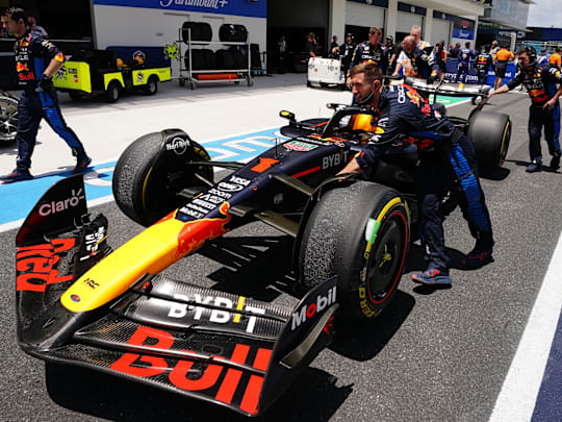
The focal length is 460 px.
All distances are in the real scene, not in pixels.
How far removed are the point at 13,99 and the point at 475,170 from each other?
7176mm

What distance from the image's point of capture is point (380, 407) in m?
2.31

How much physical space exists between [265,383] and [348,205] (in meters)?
1.17

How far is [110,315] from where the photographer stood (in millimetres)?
2339

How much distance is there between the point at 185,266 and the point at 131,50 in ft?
48.3

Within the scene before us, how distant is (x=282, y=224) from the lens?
301 centimetres

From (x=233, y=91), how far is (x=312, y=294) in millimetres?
14564

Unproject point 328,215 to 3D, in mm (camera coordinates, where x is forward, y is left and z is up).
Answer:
(2625, -267, -24)

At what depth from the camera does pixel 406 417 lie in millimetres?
2257

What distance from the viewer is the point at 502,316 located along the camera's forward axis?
125 inches

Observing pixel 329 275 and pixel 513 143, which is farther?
pixel 513 143

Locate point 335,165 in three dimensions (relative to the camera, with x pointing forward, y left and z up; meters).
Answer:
(4.01, -0.47, 0.40)

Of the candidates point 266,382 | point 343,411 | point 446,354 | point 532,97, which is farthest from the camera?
point 532,97

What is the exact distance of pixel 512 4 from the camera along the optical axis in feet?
237

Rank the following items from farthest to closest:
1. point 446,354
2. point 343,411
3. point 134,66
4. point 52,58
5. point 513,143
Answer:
point 134,66
point 513,143
point 52,58
point 446,354
point 343,411

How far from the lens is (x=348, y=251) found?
2509mm

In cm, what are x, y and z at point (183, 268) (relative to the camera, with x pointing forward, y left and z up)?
(361, 78, -46)

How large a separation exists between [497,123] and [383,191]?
424cm

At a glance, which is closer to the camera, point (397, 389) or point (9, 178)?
point (397, 389)

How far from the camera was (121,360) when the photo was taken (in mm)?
2045

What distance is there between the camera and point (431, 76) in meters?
9.61

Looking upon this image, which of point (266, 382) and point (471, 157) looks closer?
point (266, 382)

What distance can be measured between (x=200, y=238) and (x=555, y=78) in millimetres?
6044
